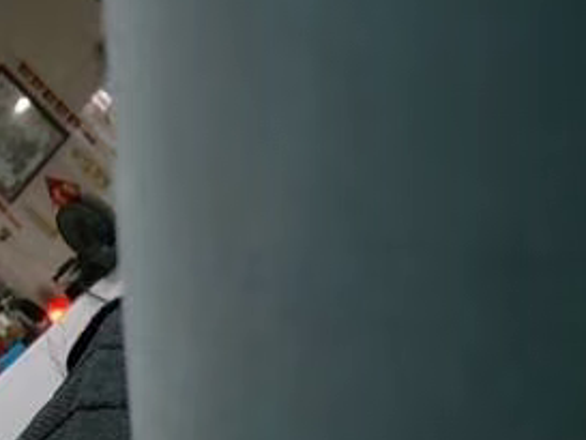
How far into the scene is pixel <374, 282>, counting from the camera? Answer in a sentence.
From where the picture was taken, pixel <374, 282> is about 4.5 centimeters away.
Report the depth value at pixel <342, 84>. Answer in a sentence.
The range from the camera to pixel <342, 84> is 4.2 centimeters.
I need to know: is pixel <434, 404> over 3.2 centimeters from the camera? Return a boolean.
True
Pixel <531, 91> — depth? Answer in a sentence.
The depth of pixel <531, 91> is 4.0 centimeters.
